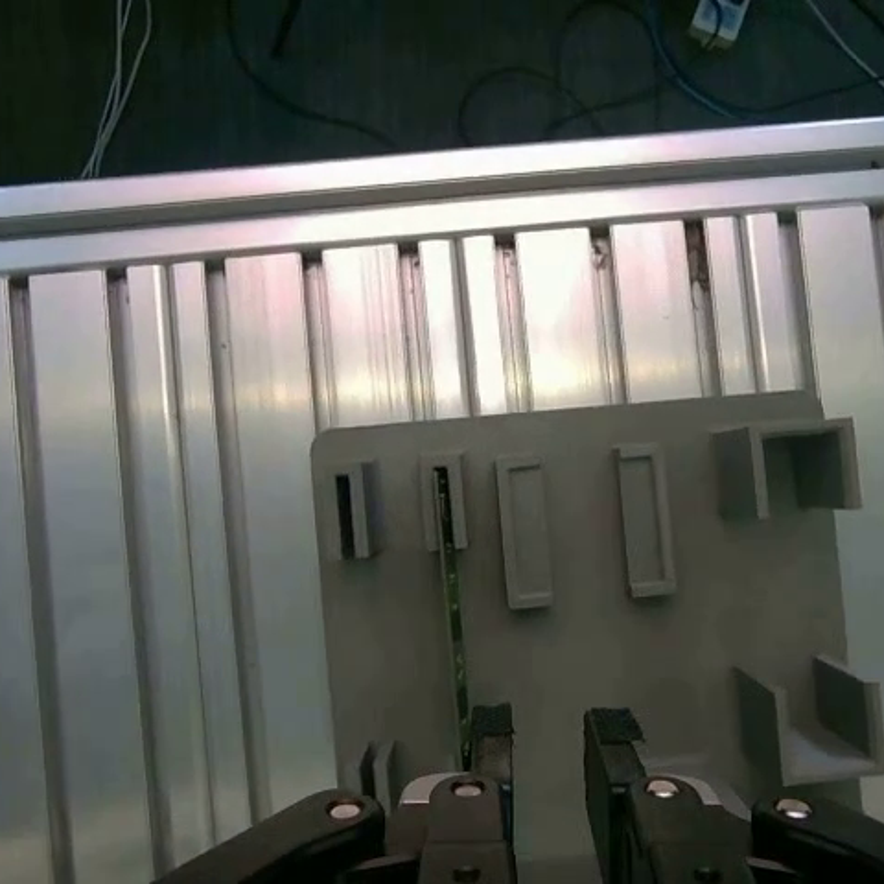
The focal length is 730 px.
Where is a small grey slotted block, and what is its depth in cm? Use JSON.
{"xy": [840, 746], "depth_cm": 26.5}
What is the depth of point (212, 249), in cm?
29.8
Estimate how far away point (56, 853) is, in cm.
28.7
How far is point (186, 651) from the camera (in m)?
0.291
